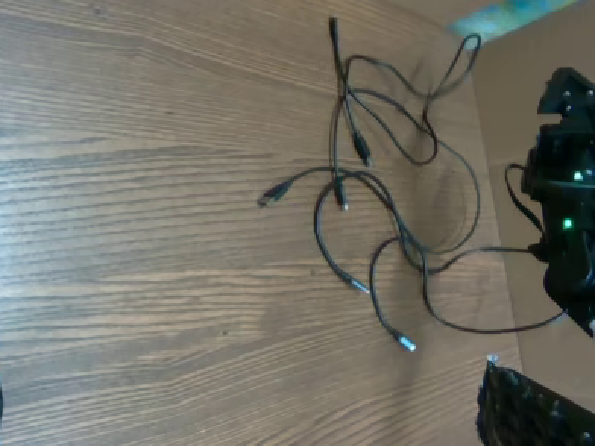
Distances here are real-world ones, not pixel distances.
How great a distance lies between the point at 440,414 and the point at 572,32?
0.615 meters

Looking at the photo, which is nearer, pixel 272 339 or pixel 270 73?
pixel 272 339

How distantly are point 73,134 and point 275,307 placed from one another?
0.258 m

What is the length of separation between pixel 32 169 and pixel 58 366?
0.153 meters

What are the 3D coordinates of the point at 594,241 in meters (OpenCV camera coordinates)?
(0.258, 0.016, 0.457)

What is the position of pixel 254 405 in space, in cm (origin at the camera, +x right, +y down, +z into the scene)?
(-4.3, 17.5, 47.5)

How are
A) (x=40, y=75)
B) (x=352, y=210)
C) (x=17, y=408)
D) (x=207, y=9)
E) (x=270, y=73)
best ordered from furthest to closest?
(x=352, y=210)
(x=270, y=73)
(x=207, y=9)
(x=40, y=75)
(x=17, y=408)

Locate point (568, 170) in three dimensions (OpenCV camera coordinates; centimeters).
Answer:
(27.1, -5.3, 52.3)

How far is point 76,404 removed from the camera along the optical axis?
0.362m

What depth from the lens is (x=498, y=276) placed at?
2.792 ft

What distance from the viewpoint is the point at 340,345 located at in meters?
0.569

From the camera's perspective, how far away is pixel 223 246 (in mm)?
479

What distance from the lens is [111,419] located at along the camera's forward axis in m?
0.379

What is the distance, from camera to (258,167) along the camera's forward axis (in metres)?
0.527

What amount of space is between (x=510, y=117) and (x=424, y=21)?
21.9cm

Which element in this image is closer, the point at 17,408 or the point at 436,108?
the point at 17,408

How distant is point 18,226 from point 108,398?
15.1 centimetres

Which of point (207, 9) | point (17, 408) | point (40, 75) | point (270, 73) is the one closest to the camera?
point (17, 408)

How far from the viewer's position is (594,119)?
524mm

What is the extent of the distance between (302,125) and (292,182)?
0.251 feet

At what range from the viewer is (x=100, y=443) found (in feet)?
1.215

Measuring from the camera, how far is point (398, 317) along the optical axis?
64.9cm

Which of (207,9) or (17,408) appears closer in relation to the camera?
(17,408)
